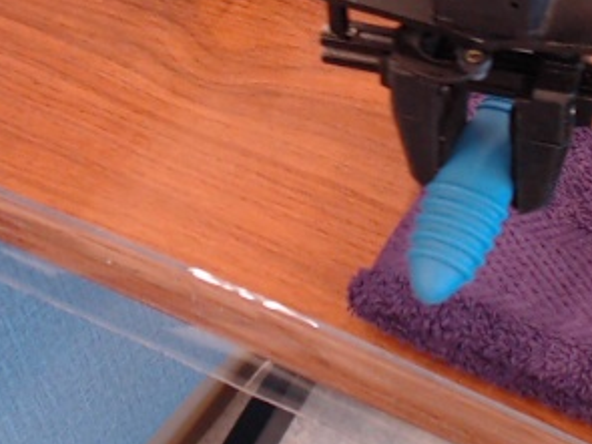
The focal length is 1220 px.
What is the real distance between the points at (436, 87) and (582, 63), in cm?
4.1
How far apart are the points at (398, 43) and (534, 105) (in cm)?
4.2
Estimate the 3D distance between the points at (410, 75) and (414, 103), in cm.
1.0
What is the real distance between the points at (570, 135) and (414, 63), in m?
0.047
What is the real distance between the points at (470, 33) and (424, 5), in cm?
1.7
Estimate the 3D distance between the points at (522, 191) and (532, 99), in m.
0.038
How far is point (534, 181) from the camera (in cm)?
34.5
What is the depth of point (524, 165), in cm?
34.2
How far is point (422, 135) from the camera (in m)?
0.348
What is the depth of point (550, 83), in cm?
32.4
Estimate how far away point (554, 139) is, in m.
0.331
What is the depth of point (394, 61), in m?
0.334
